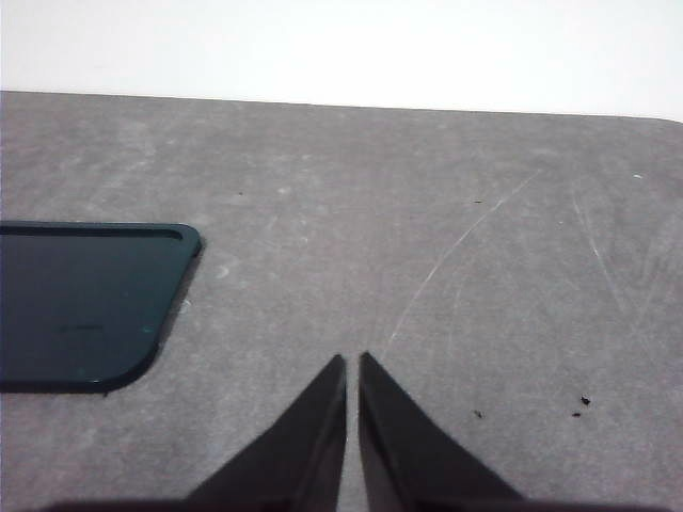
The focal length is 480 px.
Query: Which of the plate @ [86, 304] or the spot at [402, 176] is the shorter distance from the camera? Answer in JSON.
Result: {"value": "plate @ [86, 304]"}
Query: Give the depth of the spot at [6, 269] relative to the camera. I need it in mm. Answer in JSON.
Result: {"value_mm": 333}
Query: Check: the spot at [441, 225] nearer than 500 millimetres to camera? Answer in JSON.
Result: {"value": true}
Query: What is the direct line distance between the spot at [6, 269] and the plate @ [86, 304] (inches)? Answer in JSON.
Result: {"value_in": 3.1}
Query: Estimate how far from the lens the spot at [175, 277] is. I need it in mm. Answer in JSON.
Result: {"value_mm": 329}
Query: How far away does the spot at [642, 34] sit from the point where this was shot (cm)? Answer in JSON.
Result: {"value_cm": 65.0}
